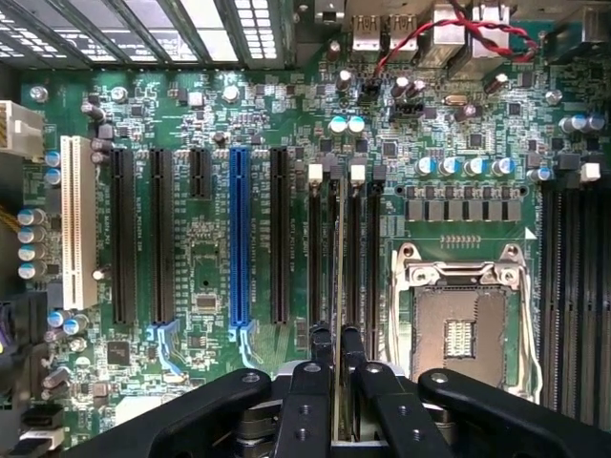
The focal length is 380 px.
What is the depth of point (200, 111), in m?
0.197
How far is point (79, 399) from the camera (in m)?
0.200
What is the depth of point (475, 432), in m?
0.093
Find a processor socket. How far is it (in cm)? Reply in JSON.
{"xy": [457, 333], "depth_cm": 20.0}
